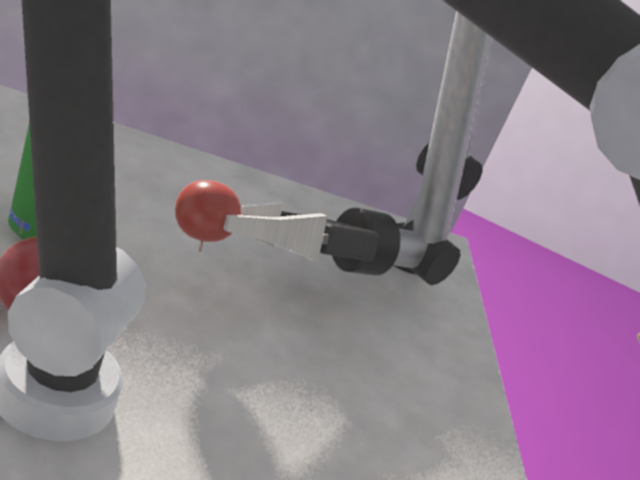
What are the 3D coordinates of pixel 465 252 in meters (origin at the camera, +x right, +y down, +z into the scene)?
(0.189, 0.016, 1.195)

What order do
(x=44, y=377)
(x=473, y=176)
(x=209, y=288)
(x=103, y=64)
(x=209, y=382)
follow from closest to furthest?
1. (x=103, y=64)
2. (x=44, y=377)
3. (x=209, y=382)
4. (x=209, y=288)
5. (x=473, y=176)

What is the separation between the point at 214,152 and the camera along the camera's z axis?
50.99 inches

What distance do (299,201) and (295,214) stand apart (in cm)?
23.1

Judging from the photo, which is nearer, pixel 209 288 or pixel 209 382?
pixel 209 382

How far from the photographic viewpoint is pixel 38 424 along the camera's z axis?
669 millimetres

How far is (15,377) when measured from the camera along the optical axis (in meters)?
0.676

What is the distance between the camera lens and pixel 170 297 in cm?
88.7

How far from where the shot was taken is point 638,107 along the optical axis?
1.527 ft

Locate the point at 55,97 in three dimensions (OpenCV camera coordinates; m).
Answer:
(-0.166, -0.089, 0.577)

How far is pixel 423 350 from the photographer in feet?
3.161

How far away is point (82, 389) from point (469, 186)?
21.08 inches

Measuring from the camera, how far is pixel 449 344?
0.991 m

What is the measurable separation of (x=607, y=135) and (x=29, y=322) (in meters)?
0.405

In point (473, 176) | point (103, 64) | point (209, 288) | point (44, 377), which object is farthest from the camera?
point (473, 176)

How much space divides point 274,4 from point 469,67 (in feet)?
1.218

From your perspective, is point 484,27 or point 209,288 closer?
point 484,27

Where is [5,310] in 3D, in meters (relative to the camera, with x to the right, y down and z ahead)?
(-0.270, 0.060, 0.788)

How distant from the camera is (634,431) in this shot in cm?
256.0

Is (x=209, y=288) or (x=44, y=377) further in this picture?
(x=209, y=288)

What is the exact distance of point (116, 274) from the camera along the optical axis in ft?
2.175

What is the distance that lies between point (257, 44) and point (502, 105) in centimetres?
34.2

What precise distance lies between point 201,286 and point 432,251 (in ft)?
0.826
